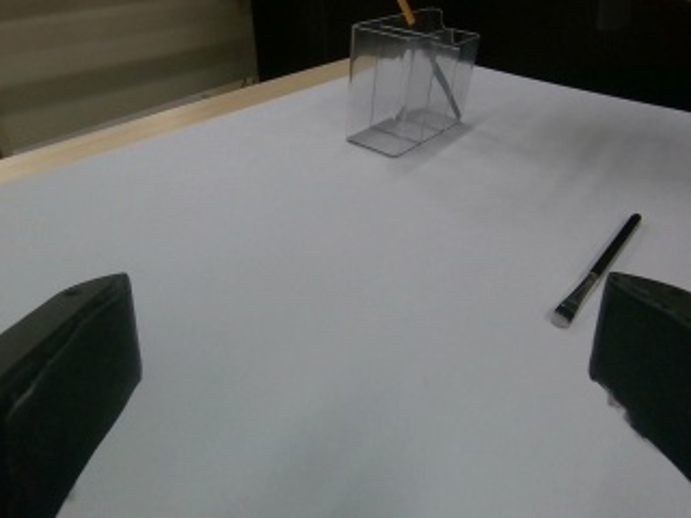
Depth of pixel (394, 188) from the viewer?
That's 37.5 cm.
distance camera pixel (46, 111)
About 133.5 cm.
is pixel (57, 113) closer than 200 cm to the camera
Yes
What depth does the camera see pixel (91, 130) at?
The camera is 146.3 cm from pixel (91, 130).
